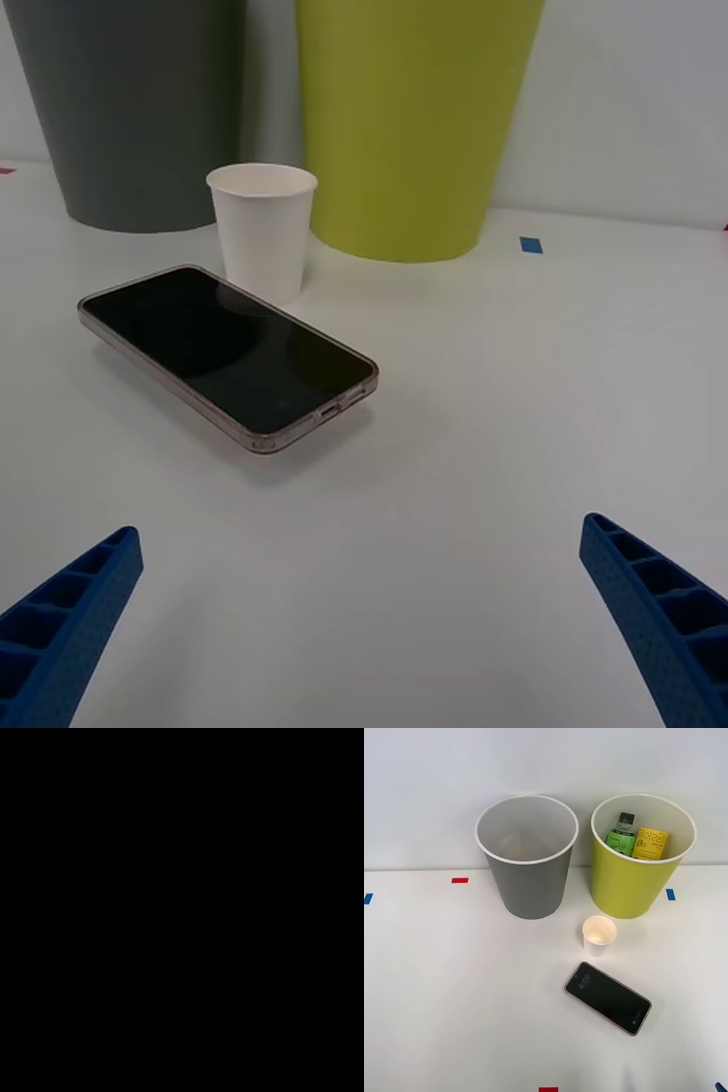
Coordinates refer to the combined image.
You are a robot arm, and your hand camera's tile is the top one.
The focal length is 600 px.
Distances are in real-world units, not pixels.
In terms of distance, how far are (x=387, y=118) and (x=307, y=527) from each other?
0.306 m

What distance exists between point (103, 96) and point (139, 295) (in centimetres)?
20.5

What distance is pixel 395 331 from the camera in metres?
0.401

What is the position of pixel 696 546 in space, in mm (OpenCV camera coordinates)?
(147, 81, 261)

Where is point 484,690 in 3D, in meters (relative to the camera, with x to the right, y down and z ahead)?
(0.041, 0.111, 0.200)

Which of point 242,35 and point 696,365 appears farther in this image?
point 242,35

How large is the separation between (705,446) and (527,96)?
401mm

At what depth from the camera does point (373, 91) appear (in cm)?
42.0

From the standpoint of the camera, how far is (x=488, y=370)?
14.47 inches

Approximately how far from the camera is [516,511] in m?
0.271

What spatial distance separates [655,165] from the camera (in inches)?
23.84

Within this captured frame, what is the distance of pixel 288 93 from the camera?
0.585 metres

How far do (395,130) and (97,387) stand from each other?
0.272 m

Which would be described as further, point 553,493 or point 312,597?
point 553,493

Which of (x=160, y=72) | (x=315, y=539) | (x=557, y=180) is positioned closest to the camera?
(x=315, y=539)

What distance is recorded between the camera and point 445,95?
41.9 cm

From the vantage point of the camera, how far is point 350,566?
239mm
